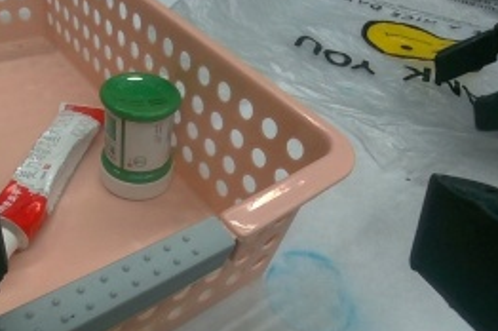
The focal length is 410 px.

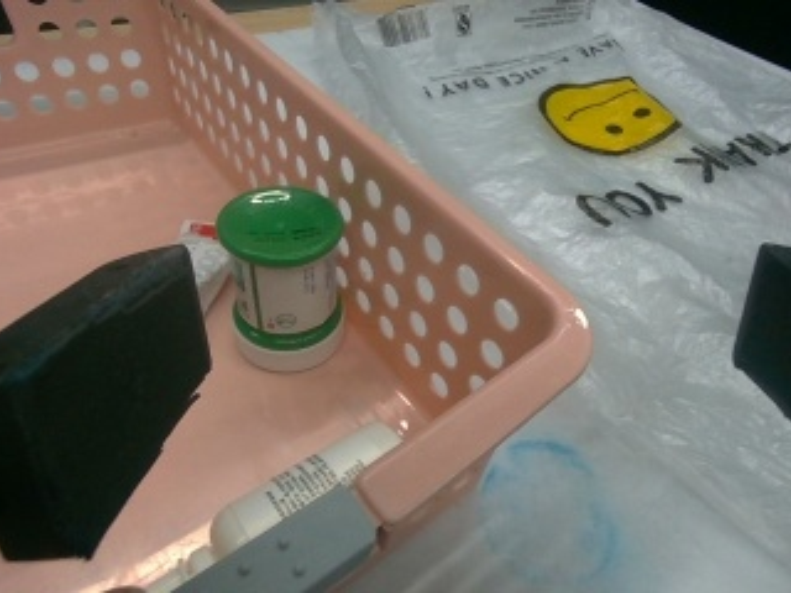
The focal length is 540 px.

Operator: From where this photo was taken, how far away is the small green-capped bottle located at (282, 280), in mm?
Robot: 168 mm.
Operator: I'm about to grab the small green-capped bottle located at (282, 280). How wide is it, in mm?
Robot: 32 mm.
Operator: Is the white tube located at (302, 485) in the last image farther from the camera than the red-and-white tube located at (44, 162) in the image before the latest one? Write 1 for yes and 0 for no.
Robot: 0
